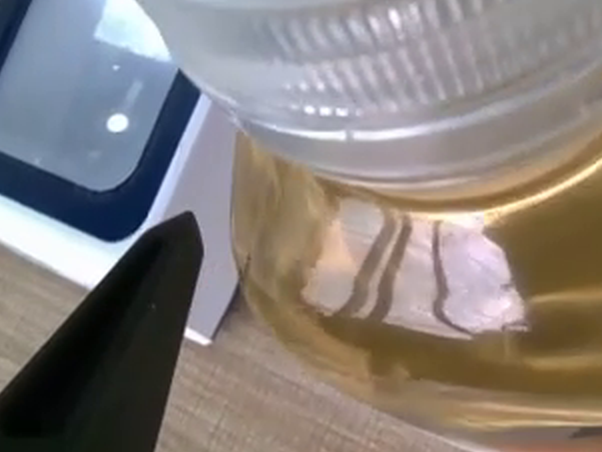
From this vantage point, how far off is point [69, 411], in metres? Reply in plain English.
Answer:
The z-distance from the camera to point [69, 411] is 0.084 m.
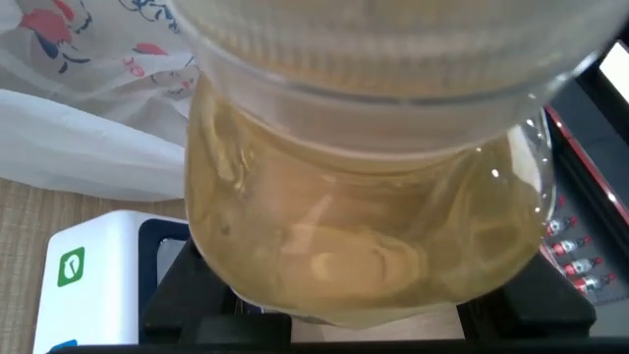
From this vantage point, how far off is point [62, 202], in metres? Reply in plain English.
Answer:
The z-distance from the camera to point [62, 202] is 0.208 m.
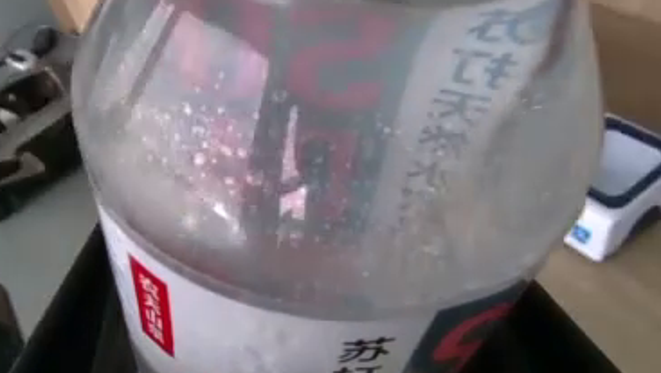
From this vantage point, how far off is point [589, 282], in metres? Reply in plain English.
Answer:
The z-distance from the camera to point [589, 282] is 0.610 m.
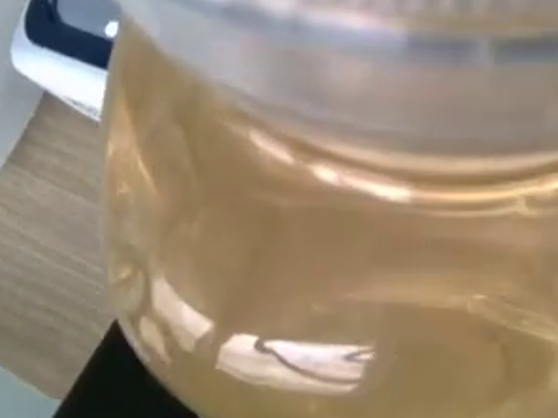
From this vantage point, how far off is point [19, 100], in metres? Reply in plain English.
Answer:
The z-distance from the camera to point [19, 100] is 0.310 m.
